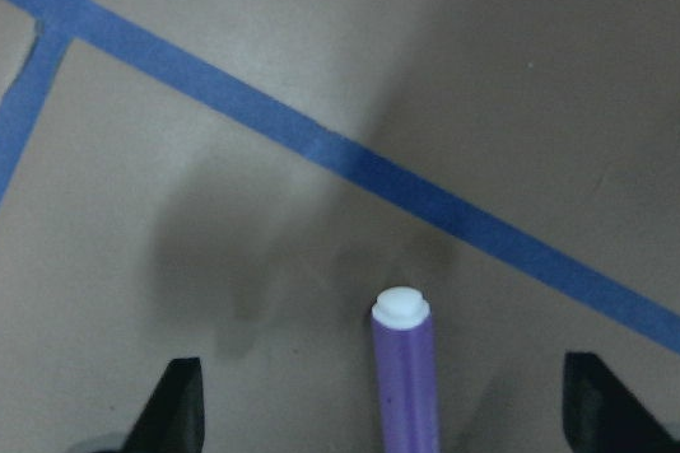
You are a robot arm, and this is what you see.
### Aligning with the pen located at (406,376). Lateral correction? Vertical correction?
right 0.7 centimetres, down 0.0 centimetres

### Let me know the depth of the pen located at (406,376).
15.6 centimetres

